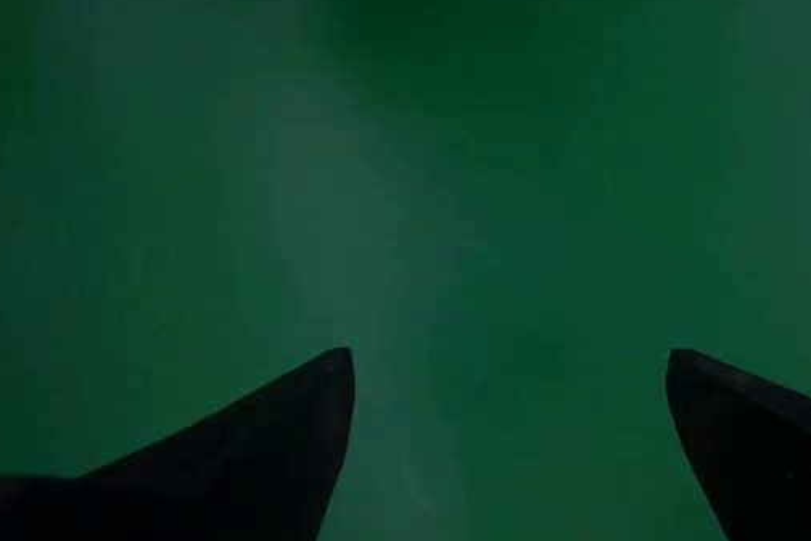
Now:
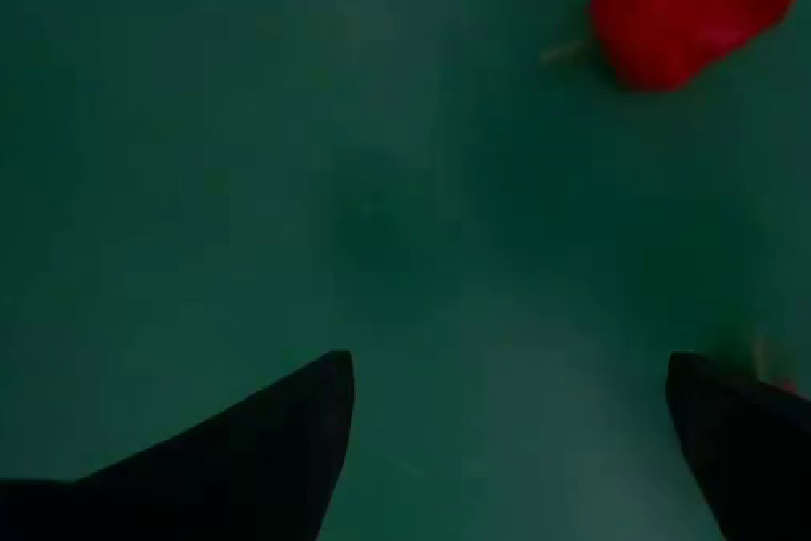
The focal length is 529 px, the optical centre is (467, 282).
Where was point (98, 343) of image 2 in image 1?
out of view
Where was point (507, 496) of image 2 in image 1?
out of view
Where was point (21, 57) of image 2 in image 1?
out of view
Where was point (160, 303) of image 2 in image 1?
out of view
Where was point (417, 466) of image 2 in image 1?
out of view
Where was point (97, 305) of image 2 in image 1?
out of view
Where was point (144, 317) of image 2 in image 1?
out of view
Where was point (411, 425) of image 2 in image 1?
out of view
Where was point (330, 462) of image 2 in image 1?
on the gripper
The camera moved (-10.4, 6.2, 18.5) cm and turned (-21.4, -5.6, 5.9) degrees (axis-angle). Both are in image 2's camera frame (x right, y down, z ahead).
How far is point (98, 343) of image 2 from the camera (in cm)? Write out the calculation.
Same point in image 1: out of view, so can't triangulate
Depth by eye ≈ 14.4 cm
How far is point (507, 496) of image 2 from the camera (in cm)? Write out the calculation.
Same point in image 1: out of view, so can't triangulate
Depth by eye ≈ 14.9 cm
